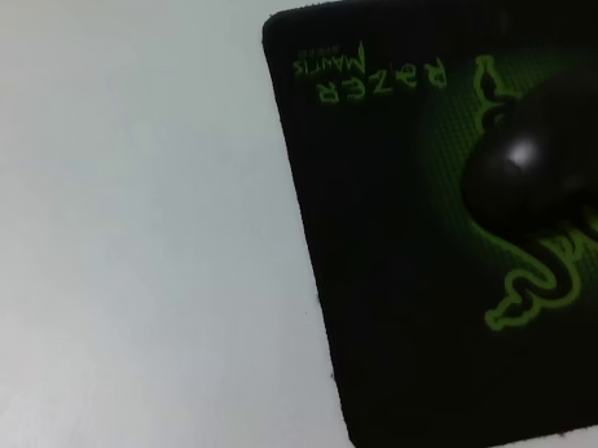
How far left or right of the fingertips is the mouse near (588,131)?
right by 144 millimeters

